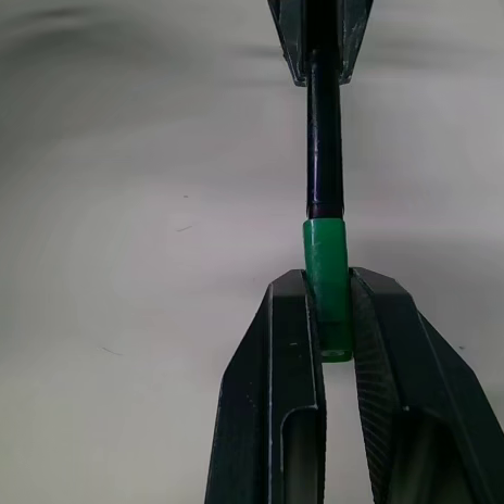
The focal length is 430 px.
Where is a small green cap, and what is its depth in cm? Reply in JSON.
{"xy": [325, 277], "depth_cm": 9.4}
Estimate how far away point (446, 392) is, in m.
0.06
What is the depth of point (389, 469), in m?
0.06
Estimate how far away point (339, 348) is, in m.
0.09
